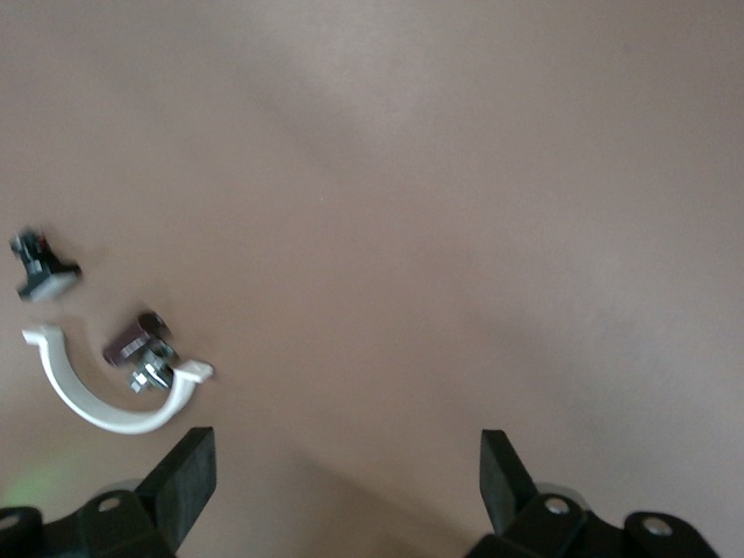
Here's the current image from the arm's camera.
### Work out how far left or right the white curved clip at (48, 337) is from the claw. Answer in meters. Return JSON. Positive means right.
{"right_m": -0.329}

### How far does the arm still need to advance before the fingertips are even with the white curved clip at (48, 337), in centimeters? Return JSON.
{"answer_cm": 29.6}

